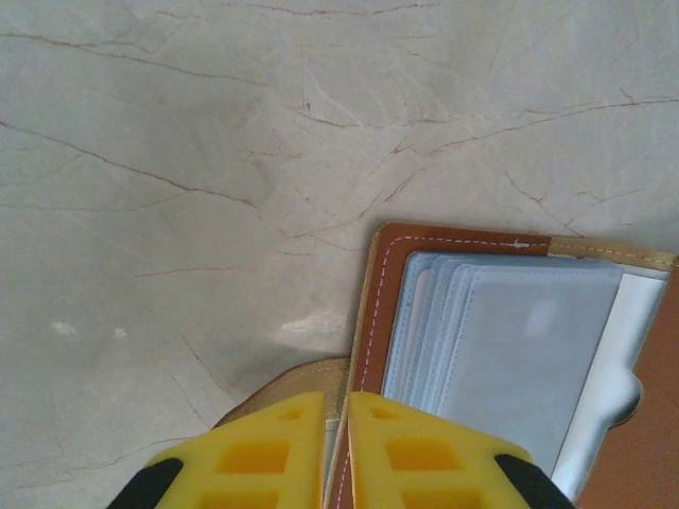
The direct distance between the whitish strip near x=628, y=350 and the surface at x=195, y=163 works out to 0.146 m.
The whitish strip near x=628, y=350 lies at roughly 0.137 m from the camera.
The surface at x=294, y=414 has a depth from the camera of 0.080 m.
